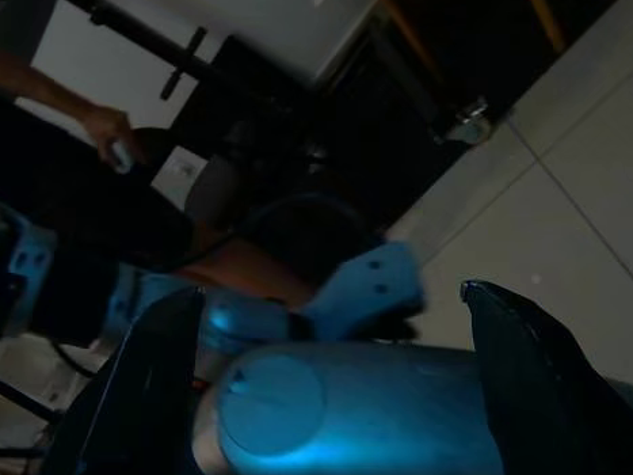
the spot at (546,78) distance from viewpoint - 111.1 centimetres.
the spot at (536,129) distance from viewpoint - 108.3 centimetres.
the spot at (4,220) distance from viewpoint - 29.5 centimetres.
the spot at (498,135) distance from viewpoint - 115.7 centimetres.
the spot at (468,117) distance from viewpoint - 117.7 centimetres.
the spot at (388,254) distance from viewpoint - 33.2 centimetres.
